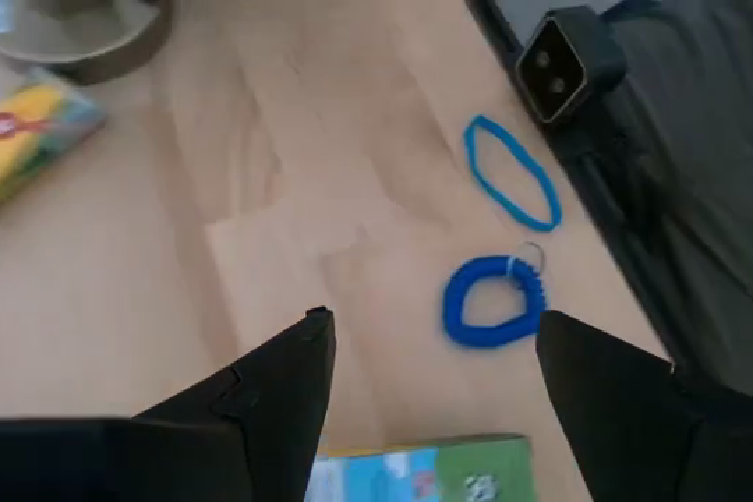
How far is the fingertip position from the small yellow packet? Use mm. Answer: ~220 mm.
